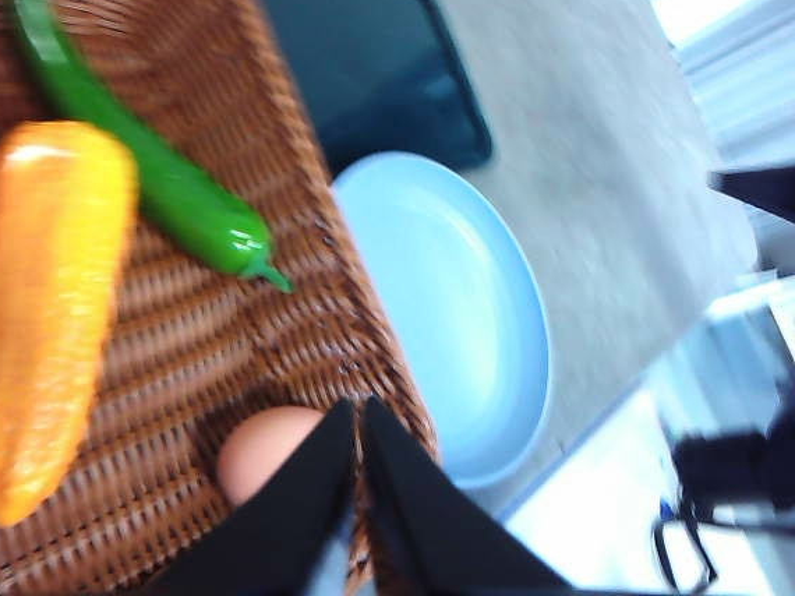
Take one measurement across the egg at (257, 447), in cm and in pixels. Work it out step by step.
Actual size ≈ 4.3 cm
Endpoints: (222, 488), (293, 406)
Size in pixels = √((293 − 222)² + (488 − 406)²) = 108 px
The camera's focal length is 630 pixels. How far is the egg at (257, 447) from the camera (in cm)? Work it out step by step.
Distance from the camera = focal length × actual size / size in pixels = 630 × 4.3 / 108 = 25.1 cm
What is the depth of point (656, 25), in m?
0.93
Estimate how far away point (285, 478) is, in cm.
9.2
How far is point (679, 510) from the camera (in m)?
0.52
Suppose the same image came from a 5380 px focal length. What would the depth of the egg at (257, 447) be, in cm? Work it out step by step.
Distance from the camera = focal length × actual size / size in pixels = 5380 × 4.3 / 108 = 214.2 cm
